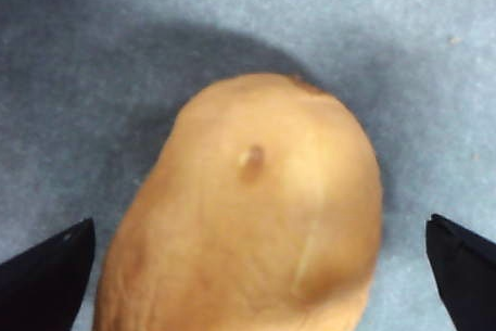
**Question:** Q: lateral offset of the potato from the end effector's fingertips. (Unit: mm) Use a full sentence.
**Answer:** To line the gripper up with the potato, it needs to move 3 mm left.

